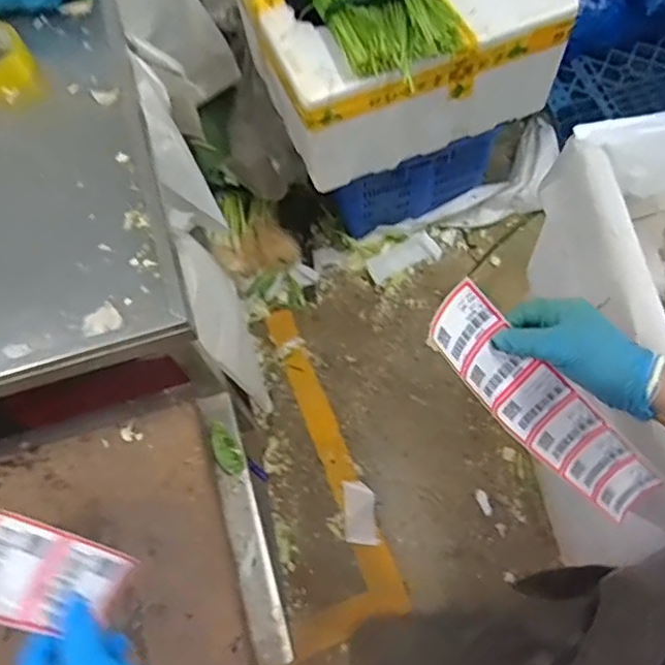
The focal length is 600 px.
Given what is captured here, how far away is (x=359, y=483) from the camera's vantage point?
4.798ft

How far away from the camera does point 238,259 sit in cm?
161.3

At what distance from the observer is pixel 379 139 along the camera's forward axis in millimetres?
1358

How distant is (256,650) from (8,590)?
1.914ft

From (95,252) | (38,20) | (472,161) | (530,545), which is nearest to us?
(95,252)

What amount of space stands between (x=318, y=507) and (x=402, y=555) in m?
0.231

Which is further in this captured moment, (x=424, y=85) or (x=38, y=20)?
(x=424, y=85)

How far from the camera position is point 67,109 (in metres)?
0.967

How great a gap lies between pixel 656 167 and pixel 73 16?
95.7 cm

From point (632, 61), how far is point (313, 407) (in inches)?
53.37

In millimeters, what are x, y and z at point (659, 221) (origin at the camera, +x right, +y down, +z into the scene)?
(562, -189, 1013)

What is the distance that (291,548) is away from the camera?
142.9 cm

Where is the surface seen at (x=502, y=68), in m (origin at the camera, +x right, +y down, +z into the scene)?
(0.354, -0.541, 1.258)

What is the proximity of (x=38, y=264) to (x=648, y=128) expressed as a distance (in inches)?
33.70

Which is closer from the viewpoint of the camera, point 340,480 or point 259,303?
point 340,480

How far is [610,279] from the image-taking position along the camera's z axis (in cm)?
75.6

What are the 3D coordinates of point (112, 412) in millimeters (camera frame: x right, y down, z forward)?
(-380, 142, 1075)

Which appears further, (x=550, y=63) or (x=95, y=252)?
(x=550, y=63)

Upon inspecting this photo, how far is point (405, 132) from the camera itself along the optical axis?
53.52 inches

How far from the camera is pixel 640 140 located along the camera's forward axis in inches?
32.21

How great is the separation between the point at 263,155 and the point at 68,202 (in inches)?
27.64

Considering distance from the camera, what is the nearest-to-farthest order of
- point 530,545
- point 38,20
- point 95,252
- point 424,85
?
point 95,252 < point 38,20 < point 424,85 < point 530,545

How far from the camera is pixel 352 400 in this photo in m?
1.572
